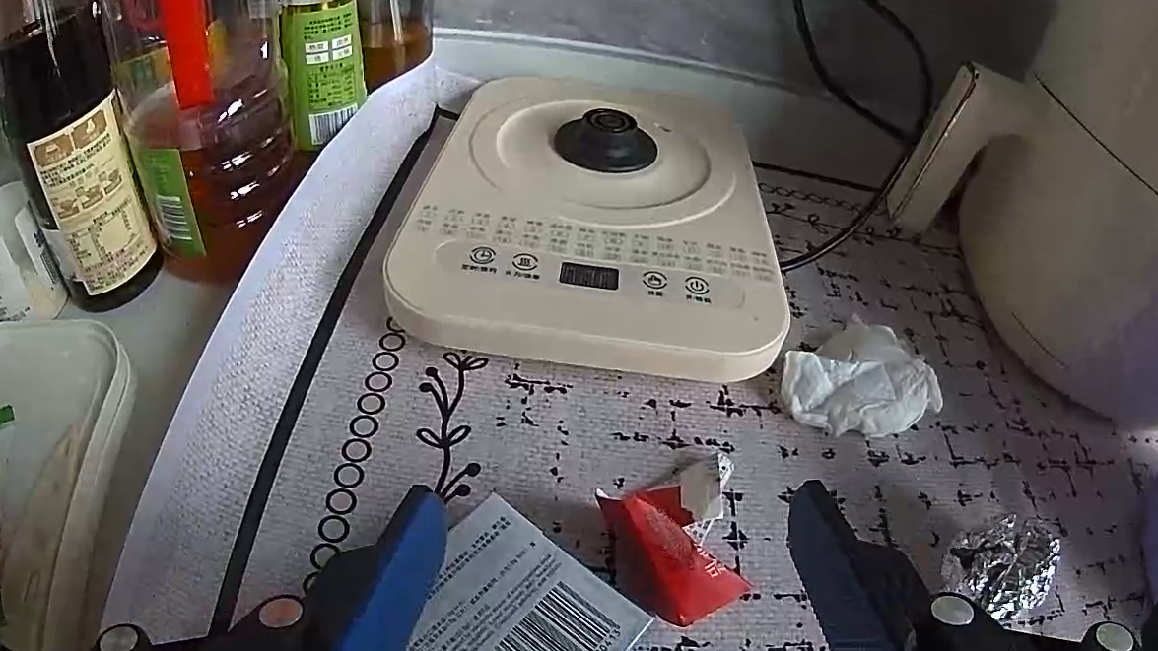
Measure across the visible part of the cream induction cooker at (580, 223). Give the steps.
Physical size ≈ 16.8 cm
Endpoints: (413, 203), (772, 248)
Size in the image = √((772 - 413)² + (248 - 203)²) = 362 px
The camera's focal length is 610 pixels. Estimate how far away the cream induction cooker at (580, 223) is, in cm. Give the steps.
Distance from the camera = focal length × physical size / size in the image = 610 × 16.8 / 362 = 28.3 cm
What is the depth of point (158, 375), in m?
0.208
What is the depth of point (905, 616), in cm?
7.1
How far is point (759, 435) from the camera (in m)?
0.239
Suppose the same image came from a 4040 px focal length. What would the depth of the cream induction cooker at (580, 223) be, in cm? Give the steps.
Distance from the camera = focal length × physical size / size in the image = 4040 × 16.8 / 362 = 187.5 cm
